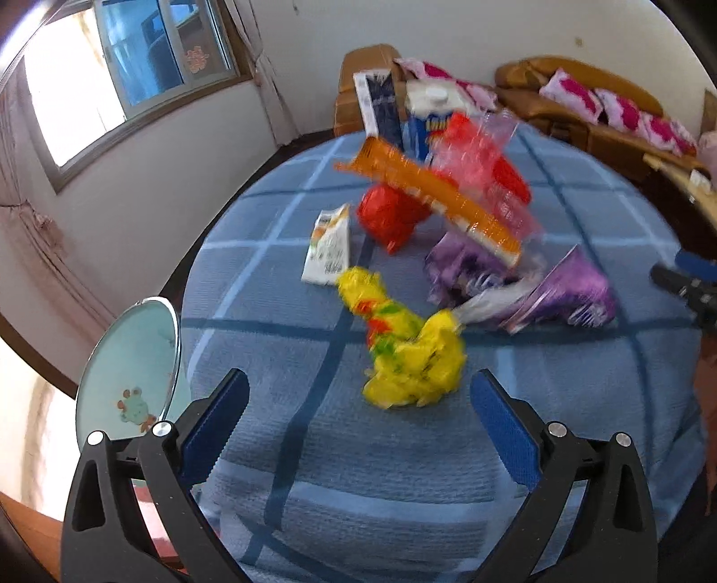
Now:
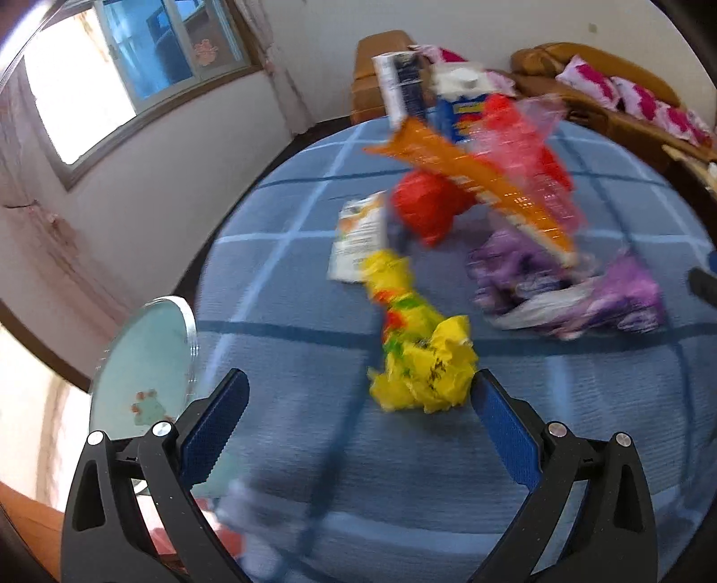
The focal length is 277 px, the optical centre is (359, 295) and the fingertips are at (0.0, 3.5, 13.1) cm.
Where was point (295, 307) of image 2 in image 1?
[271, 305]
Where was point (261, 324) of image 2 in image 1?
[241, 321]
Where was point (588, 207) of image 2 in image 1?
[547, 214]
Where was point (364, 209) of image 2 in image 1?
[334, 219]
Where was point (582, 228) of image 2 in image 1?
[537, 233]
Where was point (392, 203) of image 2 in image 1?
[357, 214]
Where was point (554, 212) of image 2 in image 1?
[504, 218]
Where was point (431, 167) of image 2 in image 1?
[390, 181]
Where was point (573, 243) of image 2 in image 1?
[522, 246]
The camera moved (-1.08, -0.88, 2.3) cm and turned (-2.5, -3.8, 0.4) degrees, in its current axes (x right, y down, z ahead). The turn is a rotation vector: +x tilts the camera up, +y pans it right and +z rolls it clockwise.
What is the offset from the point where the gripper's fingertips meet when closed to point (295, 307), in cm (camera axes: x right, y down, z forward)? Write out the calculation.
Same point in image 1: (271, 305)
Lens distortion: too large to triangulate
Estimated depth ~ 18.6 cm
Right of the camera = (x - centre x) * depth / focal length = (295 - 359) * 18.6 / 277 = -4.3 cm
Down from the camera = (y - centre y) * depth / focal length = (307 - 295) * 18.6 / 277 = 0.8 cm
From the fingertips = (right, down, depth) - fingertips = (-4.3, 0.8, 18.6) - (0.0, 3.5, 13.1) = (-4.3, -2.7, 5.5) cm
Between the fingers? no
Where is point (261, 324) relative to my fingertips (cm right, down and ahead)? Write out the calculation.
Same point in image 1: (241, 321)
Lens distortion: small
Without the rotation = (241, 321) rotated by (2.5, 3.8, -0.4) degrees = (263, 309)
Disparity in y = 309 - 324 = -15 px
Pixels from centre = 309 - 295 = 14 px
Depth = (focal length * move down - pixels from centre * move ahead) / disparity = (277 * (-0.88) - 14 * 2.3) / (-15) = (-243.76 - 32.2) / (-15) = -275.96 / (-15) = 18.4 cm
Right of the camera ~ -6.8 cm
Down from the camera ~ 2.1 cm
From the fingertips = (right, down, depth) - fingertips = (-6.8, 2.1, 18.4) - (0.0, 3.5, 13.1) = (-6.8, -1.4, 5.3) cm
Between the fingers? no
